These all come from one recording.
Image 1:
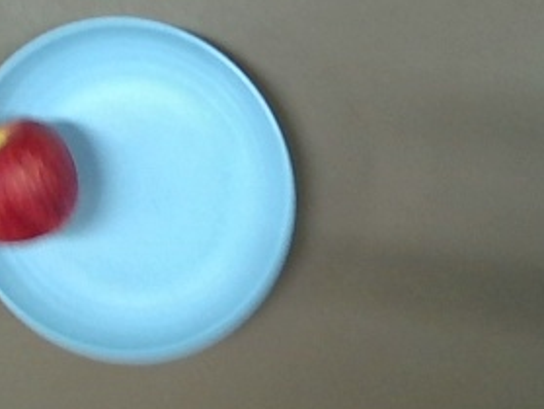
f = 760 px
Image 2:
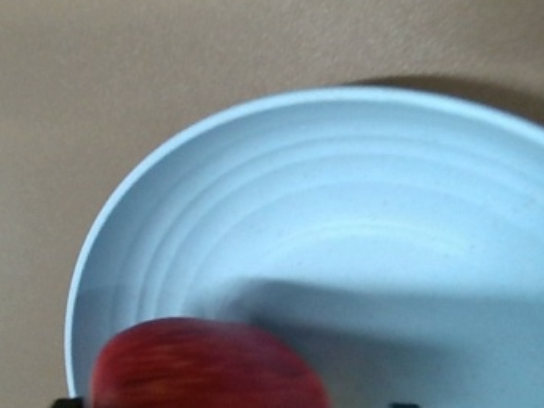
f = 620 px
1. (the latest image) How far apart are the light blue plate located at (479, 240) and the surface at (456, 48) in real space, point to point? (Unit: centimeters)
4.7 cm
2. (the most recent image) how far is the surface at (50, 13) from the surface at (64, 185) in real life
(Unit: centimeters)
5.8 cm
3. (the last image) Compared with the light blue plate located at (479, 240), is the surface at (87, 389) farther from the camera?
Yes
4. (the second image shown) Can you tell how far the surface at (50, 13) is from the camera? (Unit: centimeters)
20.0 cm
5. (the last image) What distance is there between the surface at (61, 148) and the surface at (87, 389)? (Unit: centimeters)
8.1 cm
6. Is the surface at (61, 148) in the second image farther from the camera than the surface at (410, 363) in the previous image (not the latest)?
No
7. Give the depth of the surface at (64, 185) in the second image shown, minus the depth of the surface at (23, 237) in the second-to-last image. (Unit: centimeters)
-19.0 cm
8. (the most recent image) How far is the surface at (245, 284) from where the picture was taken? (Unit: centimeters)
18.8 cm
